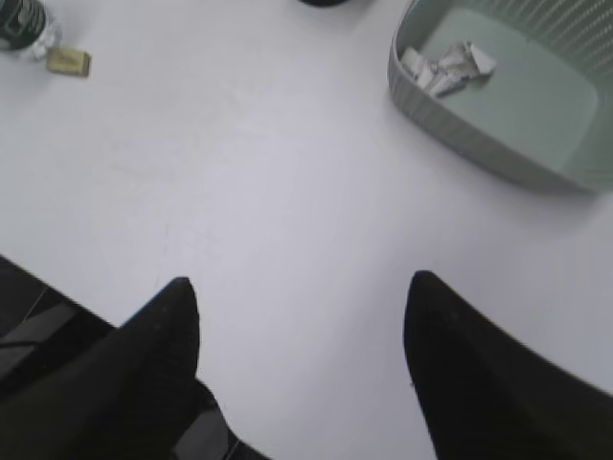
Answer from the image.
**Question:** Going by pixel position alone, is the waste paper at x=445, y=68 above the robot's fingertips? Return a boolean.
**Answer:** True.

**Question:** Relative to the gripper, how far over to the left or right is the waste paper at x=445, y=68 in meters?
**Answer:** Just about 0.131 meters to the right.

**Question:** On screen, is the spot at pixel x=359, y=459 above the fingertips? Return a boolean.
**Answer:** False.

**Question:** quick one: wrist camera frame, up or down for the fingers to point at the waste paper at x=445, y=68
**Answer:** Go up.

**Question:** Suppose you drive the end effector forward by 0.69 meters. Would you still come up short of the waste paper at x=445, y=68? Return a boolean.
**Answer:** False

